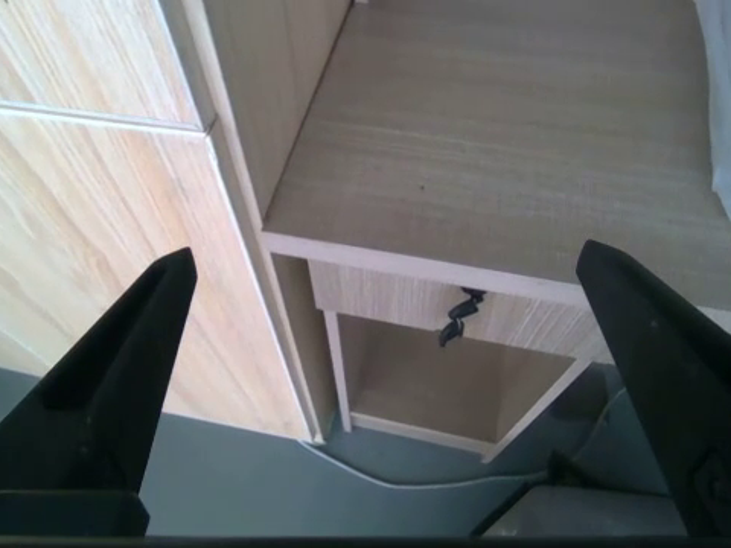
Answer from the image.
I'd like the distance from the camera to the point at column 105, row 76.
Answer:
10.3 inches.
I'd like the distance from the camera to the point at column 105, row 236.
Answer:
15.8 inches.
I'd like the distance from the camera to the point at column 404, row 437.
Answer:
39.1 inches.
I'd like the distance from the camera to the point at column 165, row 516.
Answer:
36.2 inches.
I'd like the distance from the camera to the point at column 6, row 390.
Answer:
42.8 inches.
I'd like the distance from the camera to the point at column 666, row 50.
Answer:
20.3 inches.
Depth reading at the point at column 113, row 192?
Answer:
13.7 inches.
